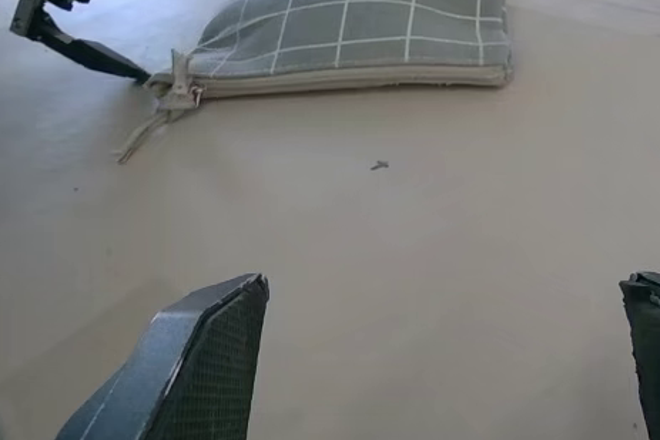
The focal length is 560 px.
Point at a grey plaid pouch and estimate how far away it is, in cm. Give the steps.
Position in the image: (416, 16)
Edge pixels: (155, 74), (505, 6)
Size in pixels = √((505 - 155)² + (74 - 6)²) = 357 px
Real size ≈ 21.4 cm
Depth = focal length × real size / size in pixels = 560 × 21.4 / 357 = 33.6 cm
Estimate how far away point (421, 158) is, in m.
0.262
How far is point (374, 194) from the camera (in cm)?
24.7
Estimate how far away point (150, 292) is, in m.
0.227
